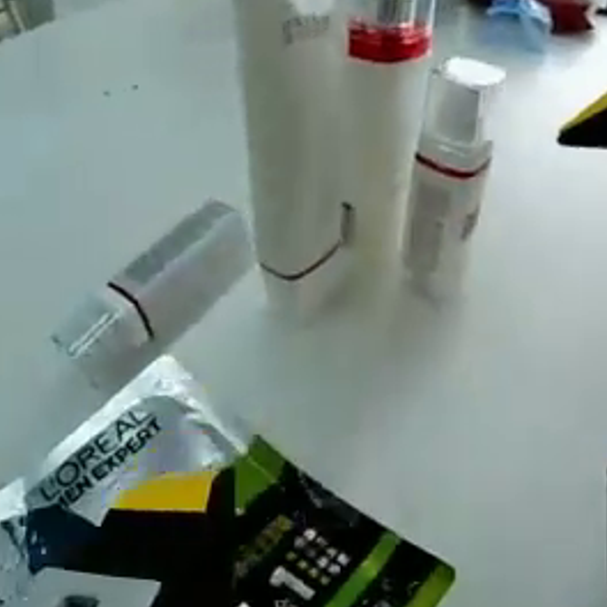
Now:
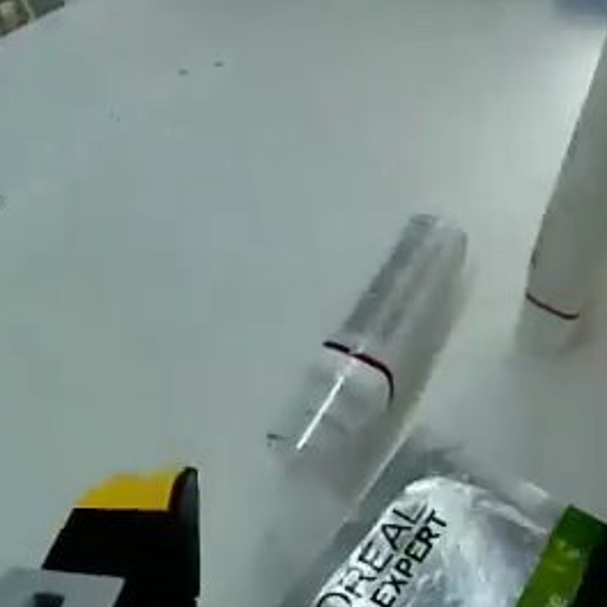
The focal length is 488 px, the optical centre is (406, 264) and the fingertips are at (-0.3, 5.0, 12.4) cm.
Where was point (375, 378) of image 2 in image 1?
[131, 310]
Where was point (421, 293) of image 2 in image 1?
[188, 256]
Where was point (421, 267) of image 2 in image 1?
[200, 240]
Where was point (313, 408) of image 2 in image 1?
[87, 328]
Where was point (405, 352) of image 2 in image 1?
[162, 297]
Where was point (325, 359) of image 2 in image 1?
[104, 296]
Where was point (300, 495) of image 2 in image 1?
[73, 394]
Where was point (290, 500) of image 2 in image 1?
[67, 397]
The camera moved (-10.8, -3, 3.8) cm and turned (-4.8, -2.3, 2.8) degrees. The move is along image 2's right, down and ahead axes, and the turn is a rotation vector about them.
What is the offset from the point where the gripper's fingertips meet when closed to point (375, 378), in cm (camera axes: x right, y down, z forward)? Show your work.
In image 1: (131, 310)
Lens distortion: too large to triangulate
Depth by eye ≈ 16.6 cm
Right of the camera = (x − centre x) × depth / focal length = (375 − 406) × 16.6 / 488 = -1.1 cm
Down from the camera = (y − centre y) × depth / focal length = (378 − 264) × 16.6 / 488 = 3.9 cm
Offset = (right, down, depth) − fingertips = (-1.1, 3.9, 16.6) − (-0.3, 5.0, 12.4) = (-0.8, -1.1, 4.2) cm
Between the fingers? no
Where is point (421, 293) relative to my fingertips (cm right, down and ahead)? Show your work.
In image 1: (188, 256)
Lens distortion: too large to triangulate
Depth by eye ≈ 19.1 cm
Right of the camera = (x − centre x) × depth / focal length = (421 − 406) × 19.1 / 488 = 0.6 cm
Down from the camera = (y − centre y) × depth / focal length = (293 − 264) × 19.1 / 488 = 1.1 cm
Offset = (right, down, depth) − fingertips = (0.6, 1.1, 19.1) − (-0.3, 5.0, 12.4) = (0.9, -3.9, 6.7) cm
Between the fingers? no
